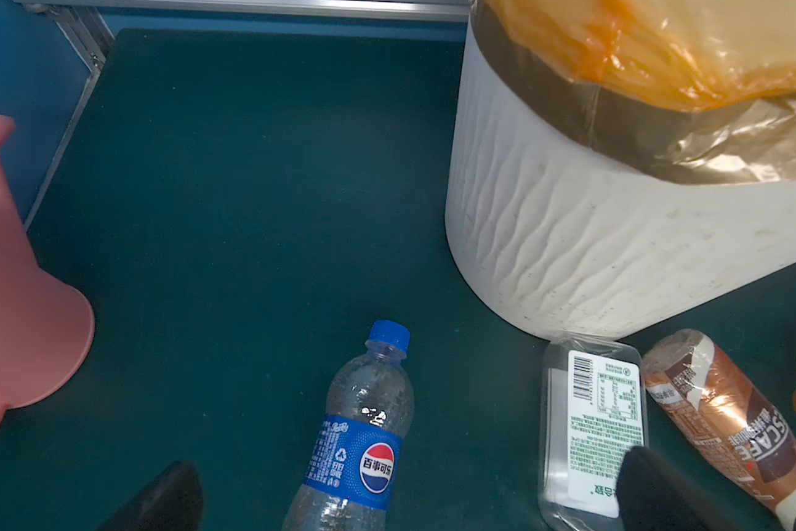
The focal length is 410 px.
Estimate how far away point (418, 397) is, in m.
0.328
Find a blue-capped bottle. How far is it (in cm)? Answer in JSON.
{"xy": [333, 526], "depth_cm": 24.3}
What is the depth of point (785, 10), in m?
0.100
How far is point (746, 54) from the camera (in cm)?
10.9
